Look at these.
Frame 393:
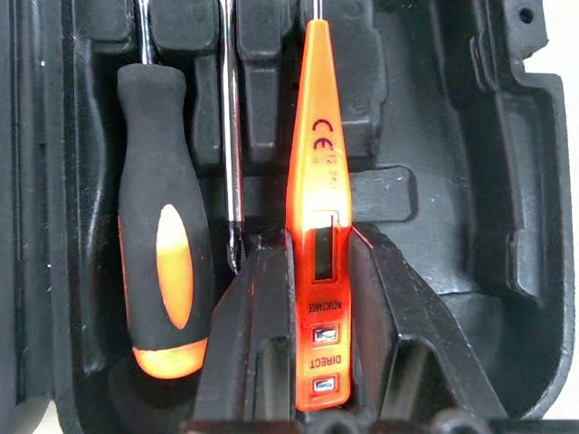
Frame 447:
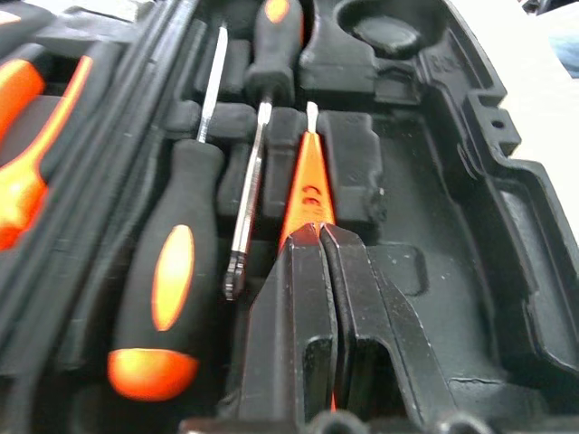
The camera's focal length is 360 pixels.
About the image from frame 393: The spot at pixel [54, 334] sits 84 millimeters from the camera.
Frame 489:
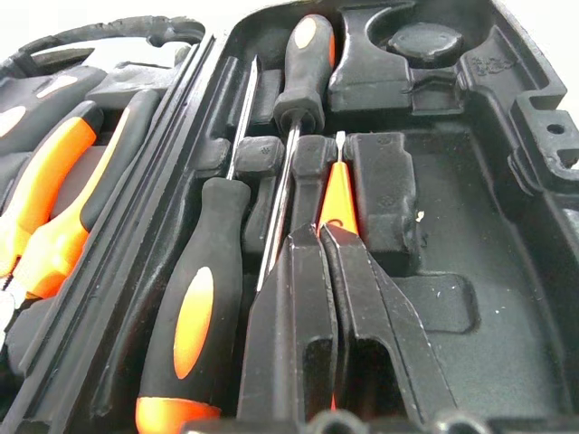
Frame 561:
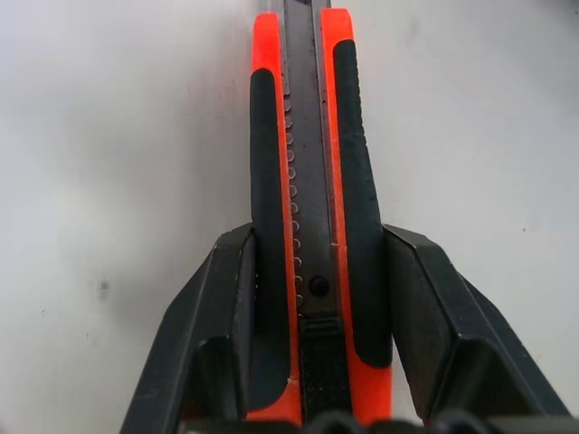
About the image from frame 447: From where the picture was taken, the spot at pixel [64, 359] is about 85 millimeters away.
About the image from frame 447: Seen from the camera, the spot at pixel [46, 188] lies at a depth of 113 millimeters.
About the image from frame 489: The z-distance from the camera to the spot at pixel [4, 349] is 103 millimeters.
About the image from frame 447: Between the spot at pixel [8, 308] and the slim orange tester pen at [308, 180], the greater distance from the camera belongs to the slim orange tester pen at [308, 180].
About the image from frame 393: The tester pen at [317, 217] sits 91 millimeters from the camera.
